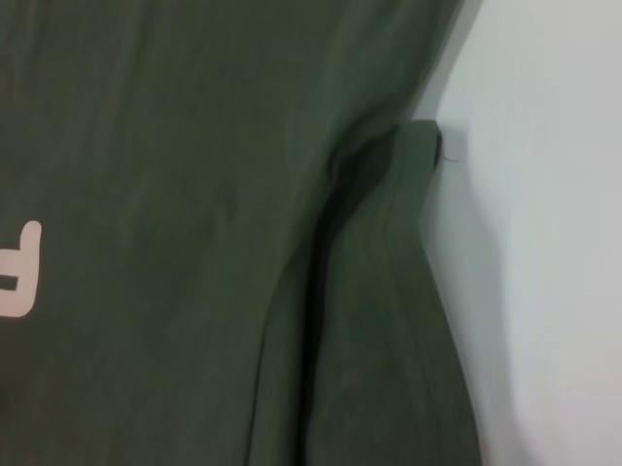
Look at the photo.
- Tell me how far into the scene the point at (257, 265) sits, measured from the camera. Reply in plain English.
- Looking through the camera, the point at (257, 265) is about 0.245 m away.
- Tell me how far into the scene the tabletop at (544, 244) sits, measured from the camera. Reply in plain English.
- Looking through the camera, the tabletop at (544, 244) is about 0.220 m away.
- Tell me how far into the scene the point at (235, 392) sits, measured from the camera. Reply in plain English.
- Looking through the camera, the point at (235, 392) is about 0.228 m away.
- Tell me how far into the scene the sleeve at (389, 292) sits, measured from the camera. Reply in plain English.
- Looking through the camera, the sleeve at (389, 292) is about 0.219 m away.
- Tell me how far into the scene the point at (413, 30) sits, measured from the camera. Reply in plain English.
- Looking through the camera, the point at (413, 30) is about 0.258 m away.
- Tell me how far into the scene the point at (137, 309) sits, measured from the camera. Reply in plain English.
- Looking through the camera, the point at (137, 309) is about 0.261 m away.
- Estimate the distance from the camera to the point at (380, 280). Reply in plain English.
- In this image, the depth of the point at (380, 280) is roughly 0.222 m.
